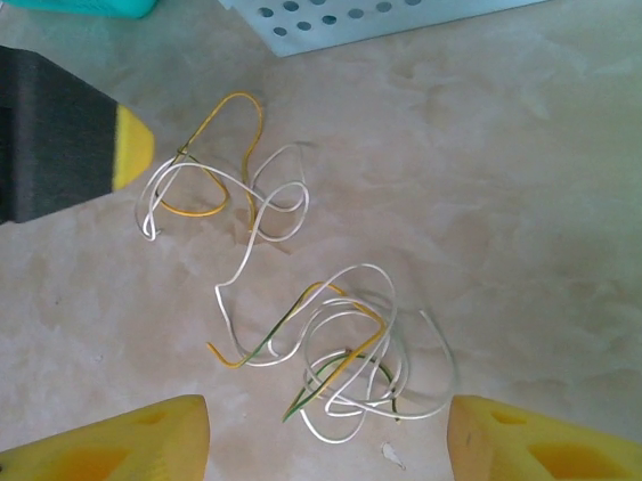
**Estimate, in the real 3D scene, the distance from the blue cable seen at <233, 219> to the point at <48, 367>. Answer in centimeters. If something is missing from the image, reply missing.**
missing

**Locate a blue basket with one point. If something is missing from the image, reply missing.**
<417, 5>

